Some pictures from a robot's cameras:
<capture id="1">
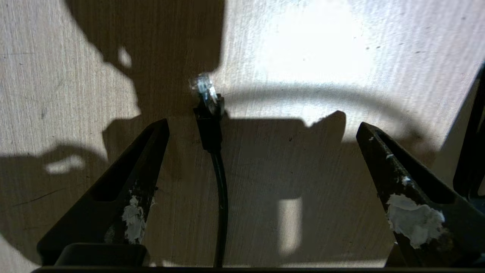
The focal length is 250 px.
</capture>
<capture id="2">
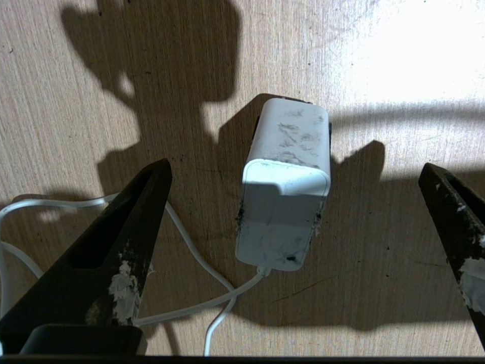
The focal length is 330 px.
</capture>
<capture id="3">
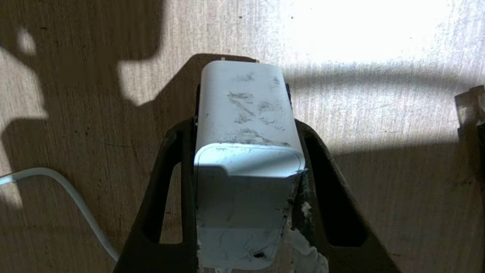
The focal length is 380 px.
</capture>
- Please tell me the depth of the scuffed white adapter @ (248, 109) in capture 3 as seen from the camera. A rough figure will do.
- About 109 mm.
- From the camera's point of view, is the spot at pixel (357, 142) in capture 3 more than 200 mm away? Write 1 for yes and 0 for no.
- 0
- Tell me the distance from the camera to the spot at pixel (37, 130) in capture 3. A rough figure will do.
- About 147 mm.
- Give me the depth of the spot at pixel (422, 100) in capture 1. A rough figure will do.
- About 134 mm.
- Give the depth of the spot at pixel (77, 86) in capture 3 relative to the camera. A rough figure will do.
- About 142 mm.
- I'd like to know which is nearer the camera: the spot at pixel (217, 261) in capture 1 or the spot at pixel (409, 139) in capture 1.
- The spot at pixel (409, 139) in capture 1.
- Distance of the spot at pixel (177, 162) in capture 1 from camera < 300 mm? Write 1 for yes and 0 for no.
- 1
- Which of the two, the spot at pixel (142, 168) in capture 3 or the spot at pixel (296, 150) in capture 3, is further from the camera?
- The spot at pixel (142, 168) in capture 3.
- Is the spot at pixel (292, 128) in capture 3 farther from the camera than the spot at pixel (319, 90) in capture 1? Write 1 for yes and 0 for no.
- 0
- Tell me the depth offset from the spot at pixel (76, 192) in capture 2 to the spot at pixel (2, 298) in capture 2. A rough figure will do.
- About 29 mm.
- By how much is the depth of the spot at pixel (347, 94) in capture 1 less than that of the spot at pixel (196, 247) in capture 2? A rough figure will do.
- 54 mm.
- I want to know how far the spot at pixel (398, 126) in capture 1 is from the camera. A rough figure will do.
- About 139 mm.
